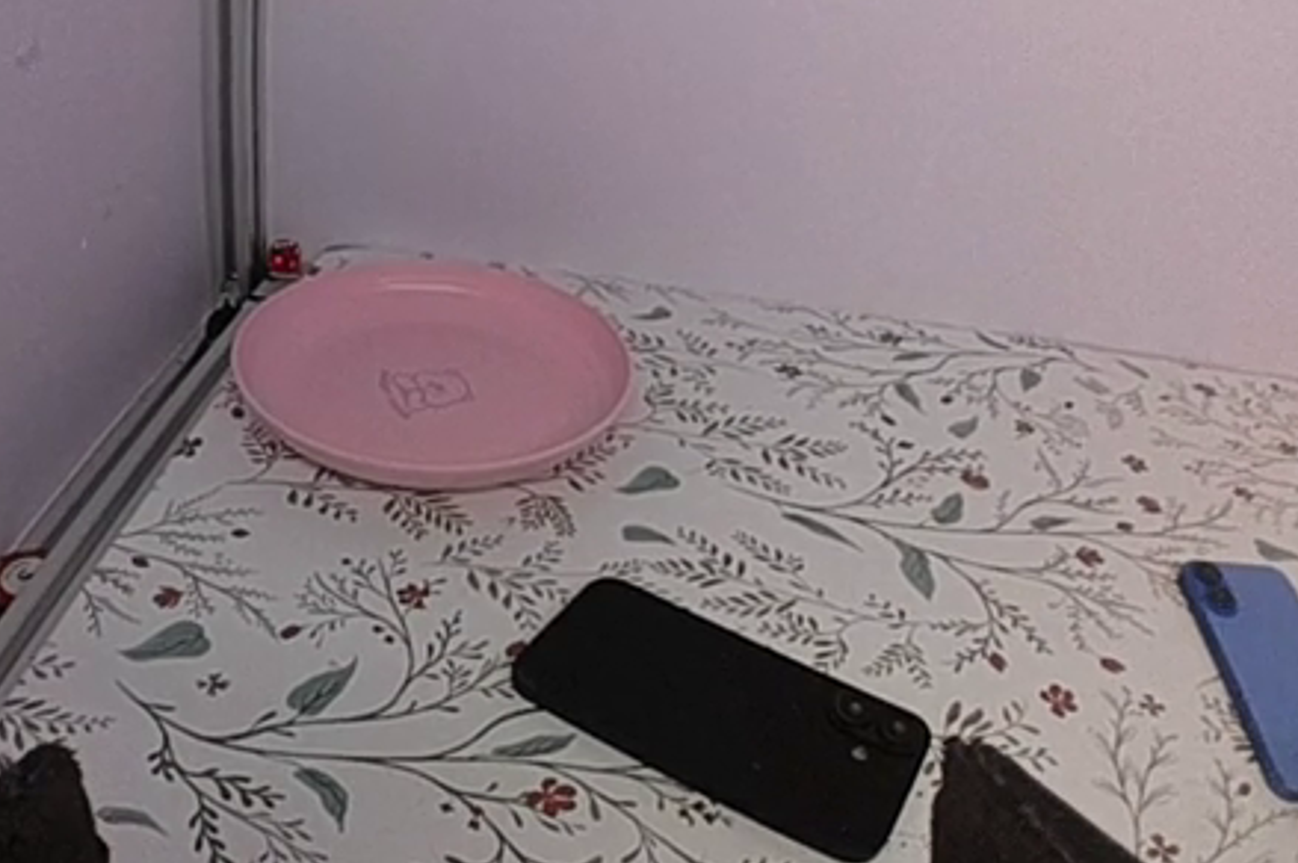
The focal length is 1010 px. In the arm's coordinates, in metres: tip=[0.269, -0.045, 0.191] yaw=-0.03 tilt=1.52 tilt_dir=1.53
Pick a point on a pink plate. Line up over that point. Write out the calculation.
Pink plate: at (412, 376)
Where the gripper would land: below the image
Gap right in the image ≈ -0.033 m
Gap up in the image ≈ 0.379 m
Image right, in the arm's axes = (cos(yaw), sin(yaw)) = (cos(-0.03), sin(-0.03)) = (1.000, -0.030)
Image up, in the arm's axes = (-sin(yaw), cos(yaw)) = (0.030, 1.000)
Move = gap right × image right + gap up × image up = -0.033 × (1.000, -0.030) + 0.379 × (0.030, 1.000) = (-0.022, 0.380) m
Goal = tip + move = (0.269, -0.045) + (-0.022, 0.380) = (0.247, 0.335) m
Length of the move = √((-0.022)² + 0.380²) = 0.381 m
Lined up already (within 0.02 m)? 0.381 ≥ 0.02, so no
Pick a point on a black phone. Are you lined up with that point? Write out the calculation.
Black phone: at (799, 749)
Where the gripper would land: below the image
Gap right in the image ≈ 0.118 m
Gap up in the image ≈ 0.150 m
Image right, in the arm's axes = (cos(yaw), sin(yaw)) = (cos(-0.03), sin(-0.03)) = (1.000, -0.030)
Image up, in the arm's axes = (-sin(yaw), cos(yaw)) = (0.030, 1.000)
Move = gap right × image right + gap up × image up = 0.118 × (1.000, -0.030) + 0.150 × (0.030, 1.000) = (0.122, 0.146) m
Goal = tip + move = (0.269, -0.045) + (0.122, 0.146) = (0.391, 0.101) m
Length of the move = √(0.122² + 0.146²) = 0.190 m
Lined up (within 0.02 m)? 0.190 ≥ 0.02, so no
